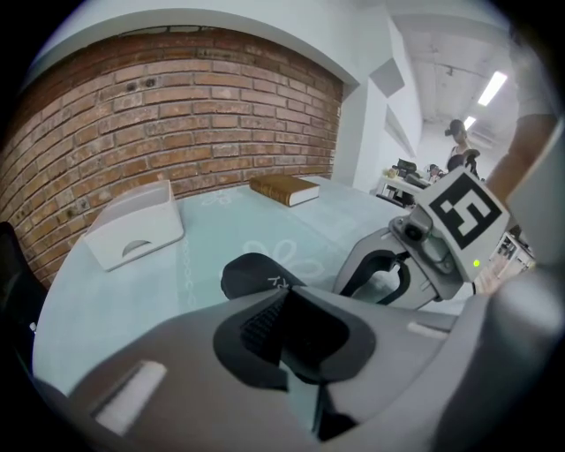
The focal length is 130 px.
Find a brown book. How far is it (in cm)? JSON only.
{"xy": [285, 189], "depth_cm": 39.2}
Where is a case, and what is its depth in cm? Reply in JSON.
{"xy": [251, 272], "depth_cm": 12.8}
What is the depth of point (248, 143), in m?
0.526
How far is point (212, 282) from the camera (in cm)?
17.0
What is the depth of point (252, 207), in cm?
38.0
